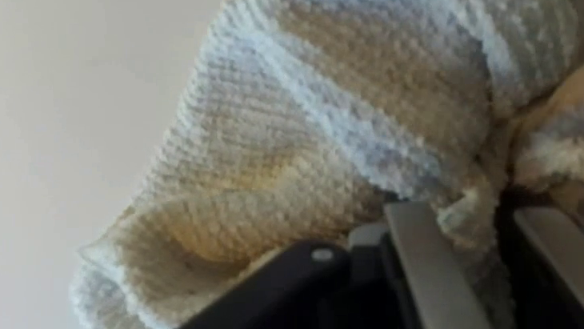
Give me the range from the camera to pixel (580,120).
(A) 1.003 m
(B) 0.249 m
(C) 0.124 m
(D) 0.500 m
(C) 0.124 m
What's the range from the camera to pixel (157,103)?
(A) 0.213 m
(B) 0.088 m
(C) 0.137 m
(A) 0.213 m
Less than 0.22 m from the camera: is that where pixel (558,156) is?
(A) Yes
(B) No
(A) Yes
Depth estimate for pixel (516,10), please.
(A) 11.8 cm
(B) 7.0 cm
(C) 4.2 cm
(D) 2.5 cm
(A) 11.8 cm
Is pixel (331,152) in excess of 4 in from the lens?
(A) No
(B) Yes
(B) Yes
